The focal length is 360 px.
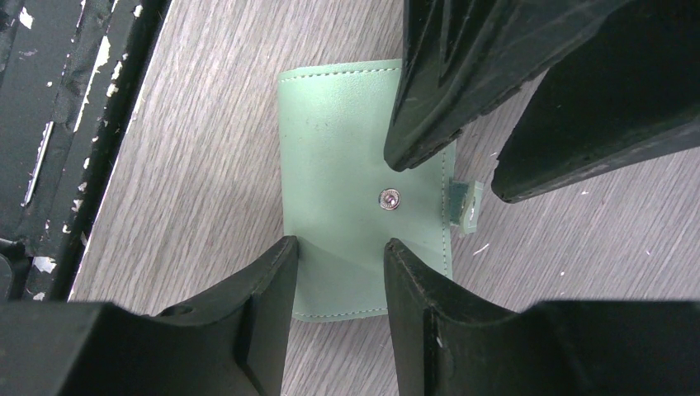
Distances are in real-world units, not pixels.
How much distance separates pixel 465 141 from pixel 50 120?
0.596 feet

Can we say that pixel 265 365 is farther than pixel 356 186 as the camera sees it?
No

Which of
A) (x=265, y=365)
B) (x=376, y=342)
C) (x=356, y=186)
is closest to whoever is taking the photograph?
(x=265, y=365)

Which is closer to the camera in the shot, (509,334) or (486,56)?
(509,334)

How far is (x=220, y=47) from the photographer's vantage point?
0.15m

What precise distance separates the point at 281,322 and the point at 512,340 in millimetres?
80

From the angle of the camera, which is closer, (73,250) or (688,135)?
(688,135)

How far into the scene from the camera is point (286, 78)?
13.8cm

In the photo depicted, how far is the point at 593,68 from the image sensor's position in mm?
97

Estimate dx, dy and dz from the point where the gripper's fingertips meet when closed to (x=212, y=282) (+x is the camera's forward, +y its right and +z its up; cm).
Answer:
(2.1, -6.1, -2.0)

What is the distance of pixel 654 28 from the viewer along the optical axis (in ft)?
0.28

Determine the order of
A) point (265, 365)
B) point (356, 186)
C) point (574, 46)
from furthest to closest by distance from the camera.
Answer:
point (356, 186) → point (265, 365) → point (574, 46)

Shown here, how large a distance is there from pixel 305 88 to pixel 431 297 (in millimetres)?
92

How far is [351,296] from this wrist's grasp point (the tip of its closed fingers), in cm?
2.3

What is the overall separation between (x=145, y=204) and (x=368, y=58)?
4.68 inches

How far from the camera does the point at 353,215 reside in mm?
145

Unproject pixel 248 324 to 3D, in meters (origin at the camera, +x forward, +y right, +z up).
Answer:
(0.073, -0.020, -0.025)

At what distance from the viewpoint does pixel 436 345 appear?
0.206 ft

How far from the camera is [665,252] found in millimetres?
197

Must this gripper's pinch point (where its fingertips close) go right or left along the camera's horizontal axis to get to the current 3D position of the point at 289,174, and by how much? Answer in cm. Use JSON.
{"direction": "left", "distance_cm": 2.0}

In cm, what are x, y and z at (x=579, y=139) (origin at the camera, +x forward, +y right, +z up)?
(9.7, 6.4, 1.7)

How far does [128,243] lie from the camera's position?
0.16 metres

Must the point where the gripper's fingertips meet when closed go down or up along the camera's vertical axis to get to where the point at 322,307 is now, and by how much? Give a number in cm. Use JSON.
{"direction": "down", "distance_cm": 2.7}

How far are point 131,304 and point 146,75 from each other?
0.10 metres

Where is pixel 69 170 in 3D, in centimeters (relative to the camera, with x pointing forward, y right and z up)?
(15.2, -11.9, 1.4)

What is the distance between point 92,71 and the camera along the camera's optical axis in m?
0.15

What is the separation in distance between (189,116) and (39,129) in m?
0.06
